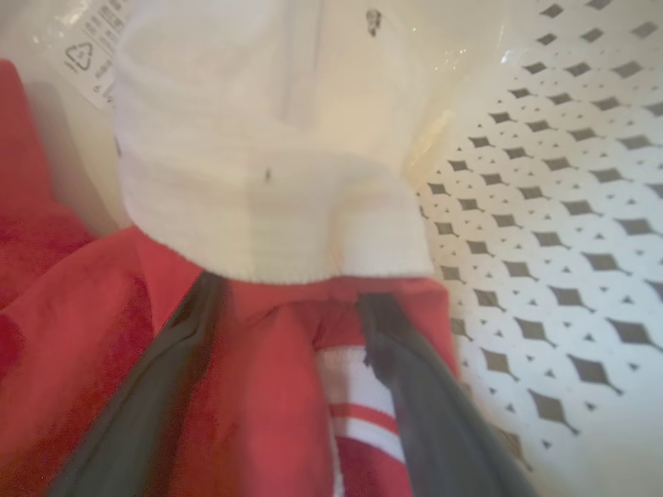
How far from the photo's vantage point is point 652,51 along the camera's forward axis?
9.8 cm

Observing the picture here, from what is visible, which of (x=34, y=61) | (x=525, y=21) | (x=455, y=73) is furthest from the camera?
(x=455, y=73)

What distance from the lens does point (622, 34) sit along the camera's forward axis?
10.2 centimetres

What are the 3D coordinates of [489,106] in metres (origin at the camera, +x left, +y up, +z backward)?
(-0.064, 0.057, -0.140)

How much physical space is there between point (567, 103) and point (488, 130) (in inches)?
1.05

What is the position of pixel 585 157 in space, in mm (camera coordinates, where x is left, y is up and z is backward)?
(-85, 31, -118)

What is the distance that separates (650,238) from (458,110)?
0.082 metres

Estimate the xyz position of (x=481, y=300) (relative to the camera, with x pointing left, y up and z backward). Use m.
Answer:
(-0.050, -0.018, -0.120)

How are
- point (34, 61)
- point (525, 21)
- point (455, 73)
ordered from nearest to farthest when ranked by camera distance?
1. point (34, 61)
2. point (525, 21)
3. point (455, 73)

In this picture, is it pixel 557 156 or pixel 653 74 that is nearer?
pixel 653 74

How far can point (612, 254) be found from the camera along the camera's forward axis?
103mm

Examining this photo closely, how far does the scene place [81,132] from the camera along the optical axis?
112 millimetres

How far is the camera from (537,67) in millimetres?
126

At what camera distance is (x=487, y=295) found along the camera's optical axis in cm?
12.0

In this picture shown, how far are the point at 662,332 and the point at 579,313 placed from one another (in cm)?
1.8

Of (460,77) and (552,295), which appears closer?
(552,295)

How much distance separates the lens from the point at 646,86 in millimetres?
103

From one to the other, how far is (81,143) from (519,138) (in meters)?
0.165

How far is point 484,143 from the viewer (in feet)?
0.464

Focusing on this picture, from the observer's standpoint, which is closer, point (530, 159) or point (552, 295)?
point (552, 295)

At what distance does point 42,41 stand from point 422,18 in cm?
13.8

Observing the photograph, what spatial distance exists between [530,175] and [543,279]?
41mm

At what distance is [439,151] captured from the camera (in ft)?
0.494
